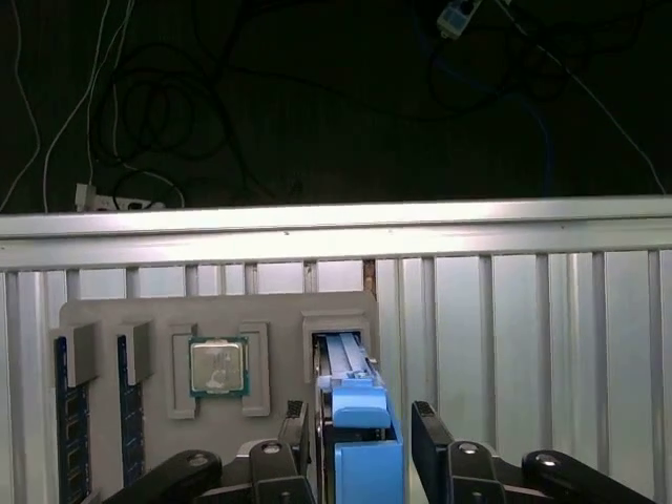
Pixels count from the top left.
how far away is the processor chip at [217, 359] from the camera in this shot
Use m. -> About 0.257 meters.
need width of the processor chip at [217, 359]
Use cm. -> The processor chip at [217, 359]: about 3.4 centimeters.
